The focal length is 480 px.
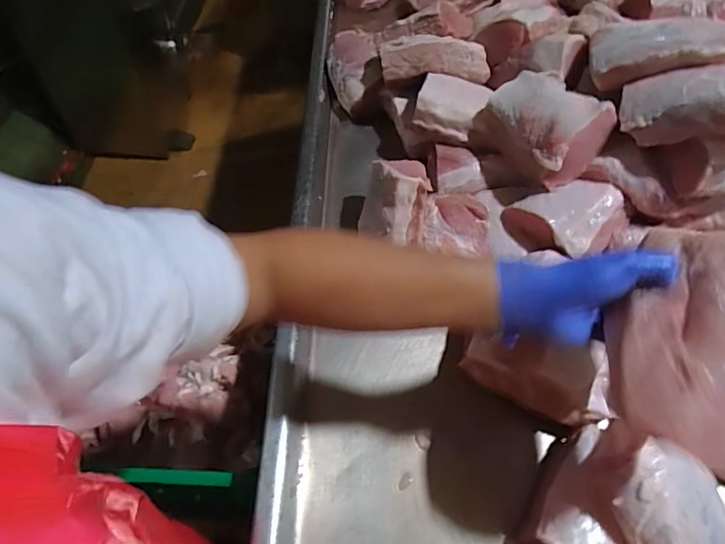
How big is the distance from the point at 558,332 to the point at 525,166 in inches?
14.10

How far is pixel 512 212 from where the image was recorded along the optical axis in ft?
2.069

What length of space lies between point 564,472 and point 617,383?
180 millimetres

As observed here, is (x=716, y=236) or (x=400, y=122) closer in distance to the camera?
(x=716, y=236)

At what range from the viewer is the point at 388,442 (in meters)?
0.574

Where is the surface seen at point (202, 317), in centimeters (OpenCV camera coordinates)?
(-9.7, 2.7, 29.9)

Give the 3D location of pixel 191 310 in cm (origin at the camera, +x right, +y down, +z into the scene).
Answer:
(-10.1, 2.2, 29.2)

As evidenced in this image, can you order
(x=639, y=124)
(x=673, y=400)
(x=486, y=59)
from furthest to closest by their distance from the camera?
(x=486, y=59)
(x=639, y=124)
(x=673, y=400)

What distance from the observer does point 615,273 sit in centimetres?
36.6

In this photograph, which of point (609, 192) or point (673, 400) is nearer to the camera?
point (673, 400)

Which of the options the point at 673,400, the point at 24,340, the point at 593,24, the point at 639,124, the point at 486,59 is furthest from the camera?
the point at 486,59

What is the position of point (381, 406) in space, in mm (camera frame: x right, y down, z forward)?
(24, 165, 604)

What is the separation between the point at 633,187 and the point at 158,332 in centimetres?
57.1

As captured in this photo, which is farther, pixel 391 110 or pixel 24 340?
pixel 391 110

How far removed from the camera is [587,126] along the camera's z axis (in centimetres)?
57.4

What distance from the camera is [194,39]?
7.353 feet

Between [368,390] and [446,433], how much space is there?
0.109 m

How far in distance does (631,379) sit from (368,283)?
0.217 metres

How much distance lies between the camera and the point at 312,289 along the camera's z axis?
1.230ft

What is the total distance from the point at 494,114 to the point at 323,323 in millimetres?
430

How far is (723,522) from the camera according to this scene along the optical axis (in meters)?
0.448

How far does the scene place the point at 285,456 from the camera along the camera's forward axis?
1.831 feet

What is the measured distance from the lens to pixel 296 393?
61.1 cm
